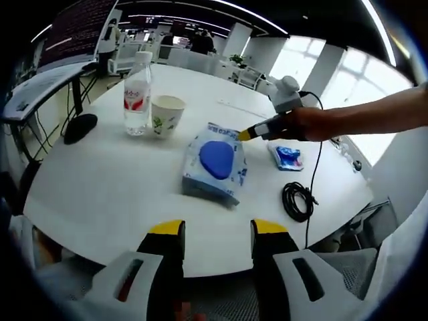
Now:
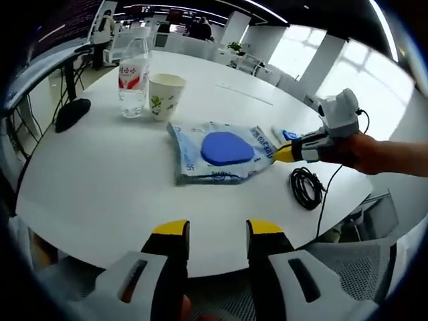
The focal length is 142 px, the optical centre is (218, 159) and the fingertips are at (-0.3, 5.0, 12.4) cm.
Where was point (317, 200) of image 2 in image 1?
[308, 213]
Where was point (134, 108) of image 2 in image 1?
[137, 127]
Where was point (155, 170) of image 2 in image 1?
[157, 182]
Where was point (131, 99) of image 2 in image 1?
[135, 118]
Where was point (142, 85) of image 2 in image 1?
[145, 106]
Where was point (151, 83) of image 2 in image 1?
[153, 105]
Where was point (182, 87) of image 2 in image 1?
[182, 110]
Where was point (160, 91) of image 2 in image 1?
[161, 113]
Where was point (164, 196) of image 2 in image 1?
[163, 203]
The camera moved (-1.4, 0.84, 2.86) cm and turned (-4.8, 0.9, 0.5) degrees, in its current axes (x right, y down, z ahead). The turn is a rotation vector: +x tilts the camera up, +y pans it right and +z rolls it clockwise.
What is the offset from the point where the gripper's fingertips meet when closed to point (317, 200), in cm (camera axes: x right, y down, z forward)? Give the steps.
Match in image 1: (308, 213)
Lens distortion: too large to triangulate
Depth by eye: about 25.5 cm
Right of the camera: about 22.9 cm
Down from the camera: about 9.5 cm
Offset = (right, down, depth) - fingertips = (22.9, 9.5, 25.5) - (-0.3, 5.0, 12.4) = (23.2, 4.5, 13.1) cm
Between the fingers? no
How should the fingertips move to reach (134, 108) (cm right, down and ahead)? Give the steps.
Match in image 1: (137, 127)
Lens distortion: too large to triangulate
Depth by eye: about 22.1 cm
Right of the camera: about -15.9 cm
Down from the camera: about -9.6 cm
Offset = (right, down, depth) - fingertips = (-15.9, -9.6, 22.1) - (-0.3, 5.0, 12.4) = (-15.6, -14.6, 9.7) cm
Between the fingers? no
